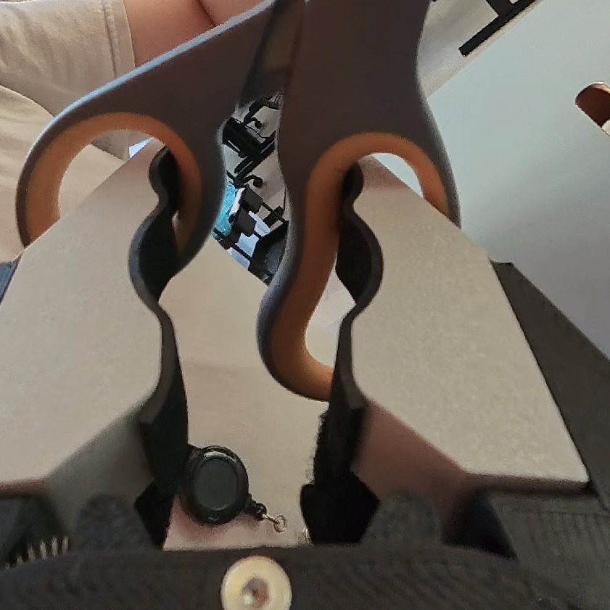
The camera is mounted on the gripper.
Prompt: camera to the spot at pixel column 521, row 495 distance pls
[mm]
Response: Depth: 69 millimetres.

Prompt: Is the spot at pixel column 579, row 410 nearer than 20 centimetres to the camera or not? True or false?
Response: True.

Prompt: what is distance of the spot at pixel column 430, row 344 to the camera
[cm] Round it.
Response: I'd say 8 centimetres.

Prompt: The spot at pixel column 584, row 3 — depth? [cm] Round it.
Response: Looks like 43 centimetres.

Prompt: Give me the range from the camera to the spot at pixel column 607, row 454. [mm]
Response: I'd estimate 72 millimetres.

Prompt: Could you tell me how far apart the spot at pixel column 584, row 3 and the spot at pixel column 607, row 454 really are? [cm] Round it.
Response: Close to 47 centimetres.

